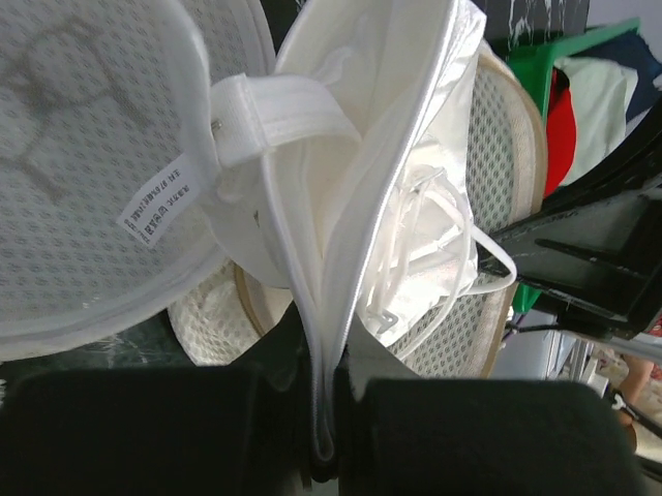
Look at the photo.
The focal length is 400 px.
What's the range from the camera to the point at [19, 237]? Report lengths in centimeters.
Around 12.6cm.
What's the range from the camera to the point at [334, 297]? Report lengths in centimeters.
Around 9.3cm.
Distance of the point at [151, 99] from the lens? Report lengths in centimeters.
Around 14.3cm.
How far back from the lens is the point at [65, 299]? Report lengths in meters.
Around 0.132m.
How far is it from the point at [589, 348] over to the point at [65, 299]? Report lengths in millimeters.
Around 1539mm.
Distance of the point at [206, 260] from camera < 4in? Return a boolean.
False
